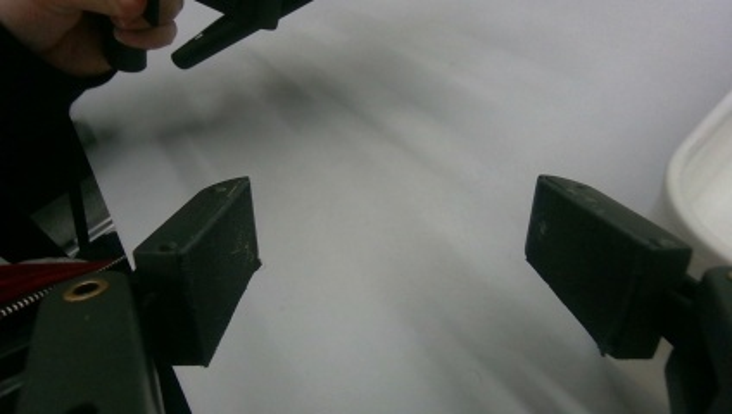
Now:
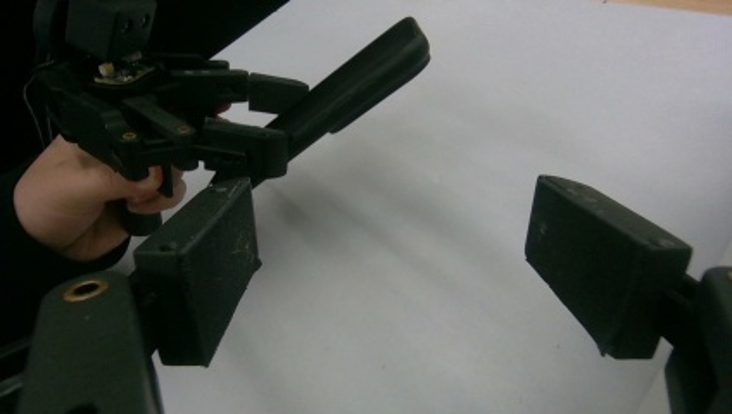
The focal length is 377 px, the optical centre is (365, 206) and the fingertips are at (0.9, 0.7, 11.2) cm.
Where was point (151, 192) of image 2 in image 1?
[136, 16]
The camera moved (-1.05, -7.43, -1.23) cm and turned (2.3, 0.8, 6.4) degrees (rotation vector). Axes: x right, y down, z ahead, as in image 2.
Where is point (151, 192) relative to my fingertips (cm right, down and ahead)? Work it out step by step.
Same point in image 1: (136, 16)
Lens distortion: small
Without the rotation = (136, 16) rotated by (-2.3, -0.8, -6.4) degrees = (114, 60)
Disparity in y = 60 - 192 = -132 px
Pixels from centre = 60 - 206 = -146 px
Depth = (focal length * move down - pixels from centre * move ahead) / disparity = (377 * (-7.43) - (-146) * (-1.23)) / (-132) = (-2801.11 - 179.58) / (-132) = -2980.69 / (-132) = 22.6 cm
Right of the camera ~ -13.0 cm
Down from the camera ~ -0.9 cm
From the fingertips = (right, down, depth) - fingertips = (-13.0, -0.9, 22.6) - (0.9, 0.7, 11.2) = (-13.9, -1.6, 11.4) cm
Between the fingers? no
